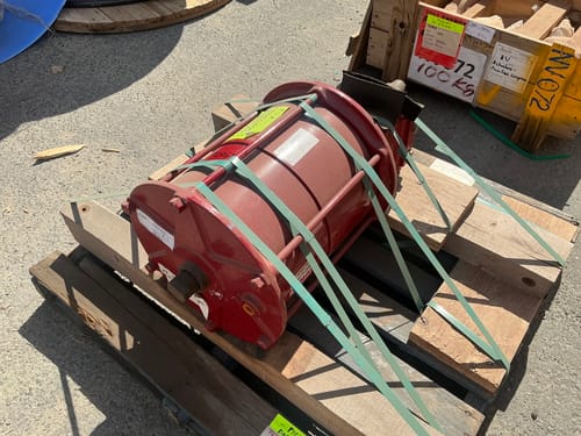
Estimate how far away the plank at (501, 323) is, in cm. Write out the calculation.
Edges: (496, 279), (450, 367)
True span ~ 26.8 cm
Span in pixels = sqrt((496 - 450)**2 + (367 - 279)**2) = 99 px
Focal length ~ 470 px
Distance from the camera = focal length * true span / span in pixels = 470 * 26.8 / 99 = 127.2 cm
